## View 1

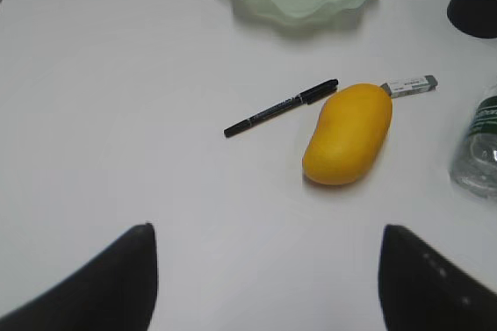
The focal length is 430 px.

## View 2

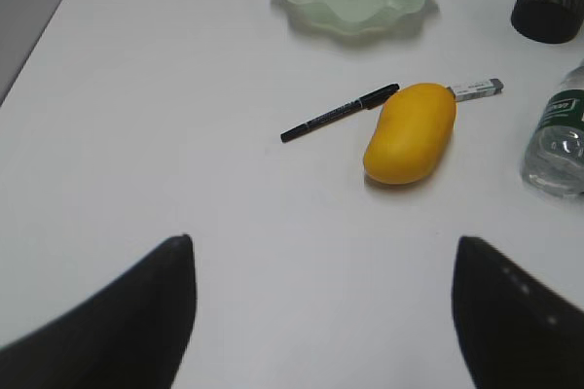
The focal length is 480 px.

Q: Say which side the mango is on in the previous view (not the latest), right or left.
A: right
